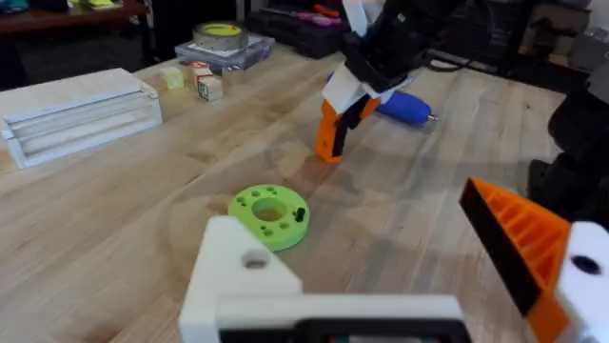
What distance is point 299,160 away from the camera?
48.9 cm

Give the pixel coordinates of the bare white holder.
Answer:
[242,272]

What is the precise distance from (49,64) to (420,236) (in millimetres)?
3094

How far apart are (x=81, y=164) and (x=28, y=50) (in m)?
3.127

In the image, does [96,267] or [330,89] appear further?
[330,89]

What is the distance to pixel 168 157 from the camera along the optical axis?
0.462 metres

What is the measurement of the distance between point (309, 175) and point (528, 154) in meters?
0.377

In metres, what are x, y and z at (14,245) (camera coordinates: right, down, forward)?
(-0.274, 0.067, 0.330)

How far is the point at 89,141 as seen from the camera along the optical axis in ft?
1.516

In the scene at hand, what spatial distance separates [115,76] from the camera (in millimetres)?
523

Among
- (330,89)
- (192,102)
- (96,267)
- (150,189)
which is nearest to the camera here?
(96,267)

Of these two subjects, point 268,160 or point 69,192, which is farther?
point 268,160

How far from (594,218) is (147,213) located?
509mm

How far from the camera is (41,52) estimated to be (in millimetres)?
2729

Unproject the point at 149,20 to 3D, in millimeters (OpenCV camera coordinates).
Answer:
(-1143, -1159, 2604)

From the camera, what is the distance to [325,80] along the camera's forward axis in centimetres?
72.8

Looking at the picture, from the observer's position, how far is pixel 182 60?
71.5 centimetres

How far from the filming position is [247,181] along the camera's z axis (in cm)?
43.9
